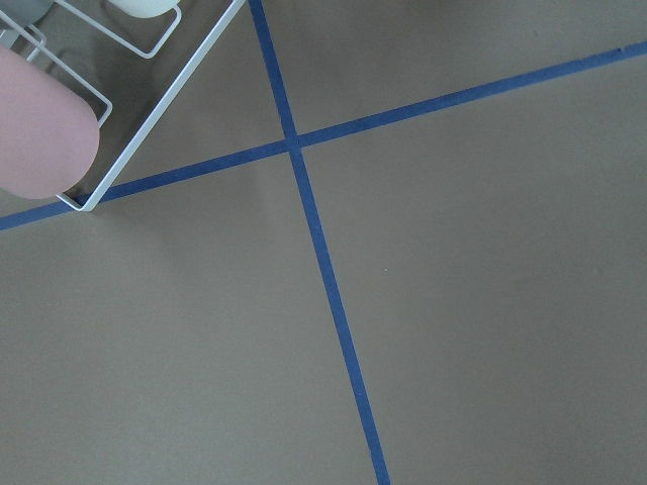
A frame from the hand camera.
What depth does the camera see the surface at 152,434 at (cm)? 37.8cm.
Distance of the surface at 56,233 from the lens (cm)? 37.3cm.
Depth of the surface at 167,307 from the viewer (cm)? 37.4cm.
